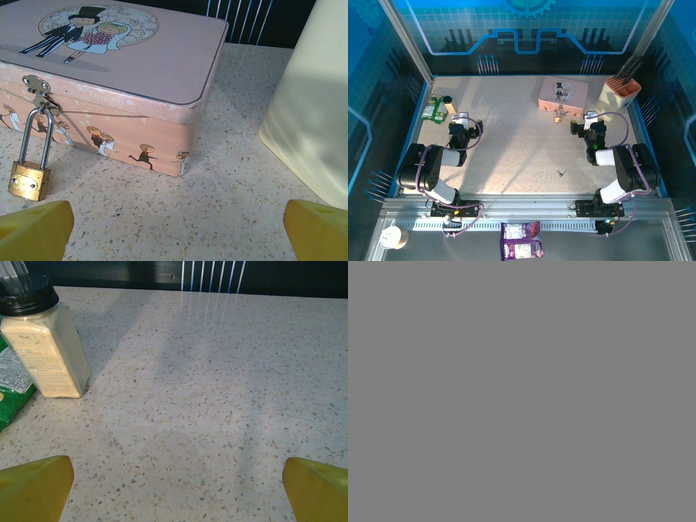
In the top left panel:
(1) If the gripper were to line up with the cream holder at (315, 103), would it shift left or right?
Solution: right
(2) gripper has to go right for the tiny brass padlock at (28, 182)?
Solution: no
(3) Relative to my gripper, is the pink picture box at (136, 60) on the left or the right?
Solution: left
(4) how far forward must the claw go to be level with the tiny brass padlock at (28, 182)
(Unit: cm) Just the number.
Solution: 6.3
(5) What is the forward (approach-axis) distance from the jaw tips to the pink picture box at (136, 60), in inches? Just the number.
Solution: 4.4
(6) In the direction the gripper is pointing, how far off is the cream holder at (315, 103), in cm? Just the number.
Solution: 9.7
